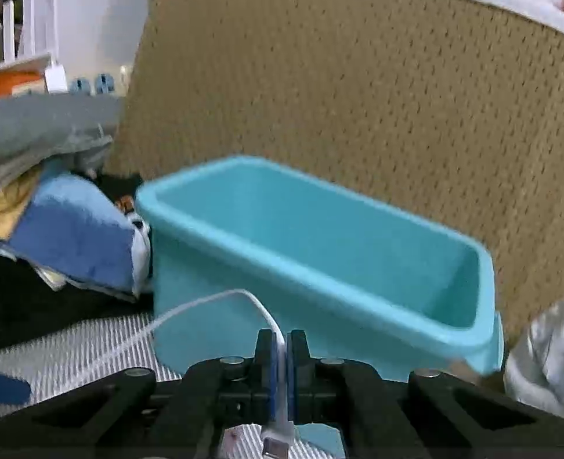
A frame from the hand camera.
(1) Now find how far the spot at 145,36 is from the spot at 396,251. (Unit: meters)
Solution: 0.447 m.
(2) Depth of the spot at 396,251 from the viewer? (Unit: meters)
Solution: 0.391 m.
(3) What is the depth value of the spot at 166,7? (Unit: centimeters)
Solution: 53.3 cm.
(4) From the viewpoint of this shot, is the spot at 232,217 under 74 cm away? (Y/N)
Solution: Y.
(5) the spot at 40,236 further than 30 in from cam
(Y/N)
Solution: N.
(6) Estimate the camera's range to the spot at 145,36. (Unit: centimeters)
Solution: 55.0 cm.
